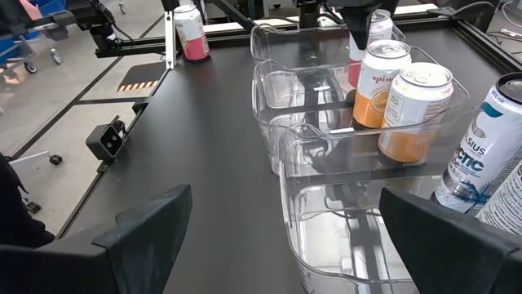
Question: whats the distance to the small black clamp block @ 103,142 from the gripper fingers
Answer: approximately 42.0 cm

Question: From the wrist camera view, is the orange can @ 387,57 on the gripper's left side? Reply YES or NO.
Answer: NO

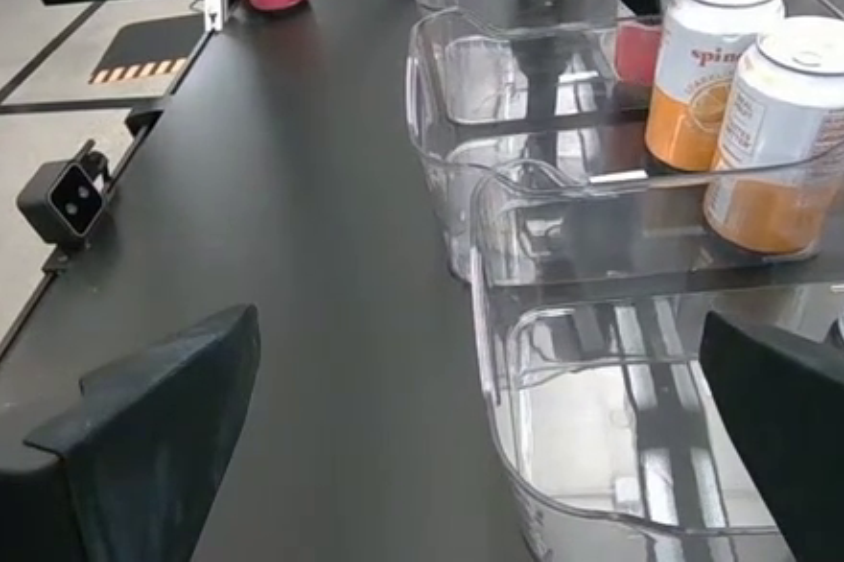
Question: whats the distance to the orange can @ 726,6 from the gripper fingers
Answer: approximately 31.6 cm

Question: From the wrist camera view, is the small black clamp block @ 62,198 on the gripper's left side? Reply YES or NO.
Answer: YES

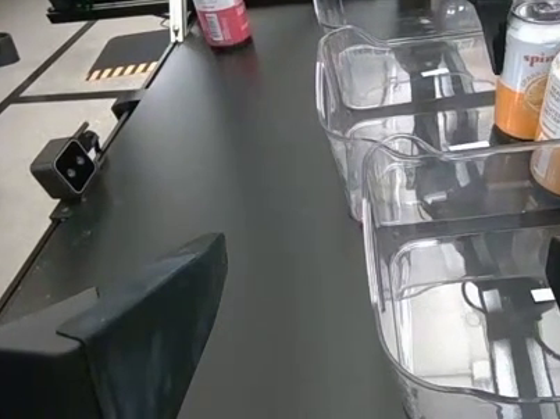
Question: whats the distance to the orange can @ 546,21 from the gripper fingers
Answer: approximately 31.7 cm

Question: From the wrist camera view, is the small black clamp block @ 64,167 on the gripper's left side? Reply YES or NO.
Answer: YES

